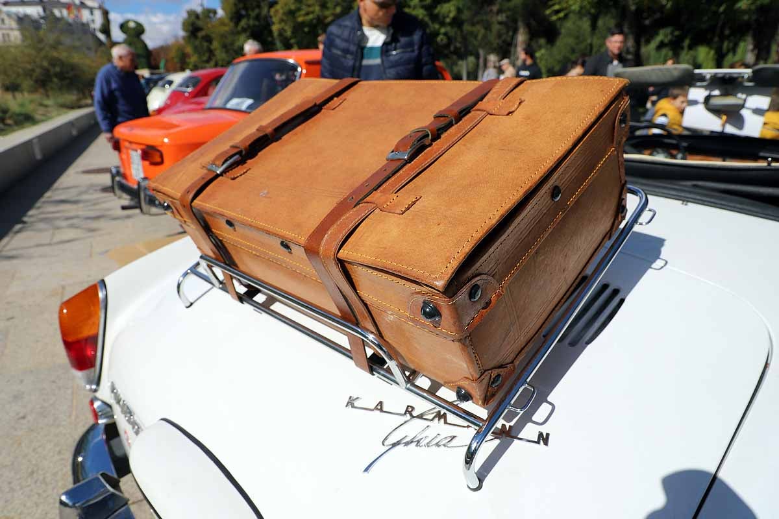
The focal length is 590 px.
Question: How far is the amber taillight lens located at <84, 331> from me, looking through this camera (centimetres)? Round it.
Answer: It's roughly 124 cm from the lens.

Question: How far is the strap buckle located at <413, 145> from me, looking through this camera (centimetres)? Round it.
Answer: It's roughly 89 cm from the lens.

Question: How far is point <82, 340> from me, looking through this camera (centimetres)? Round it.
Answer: It's roughly 123 cm from the lens.

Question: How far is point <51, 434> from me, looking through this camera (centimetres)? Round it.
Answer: It's roughly 170 cm from the lens.

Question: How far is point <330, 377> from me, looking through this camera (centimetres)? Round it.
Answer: It's roughly 98 cm from the lens.

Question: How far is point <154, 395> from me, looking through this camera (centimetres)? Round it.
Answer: It's roughly 105 cm from the lens.

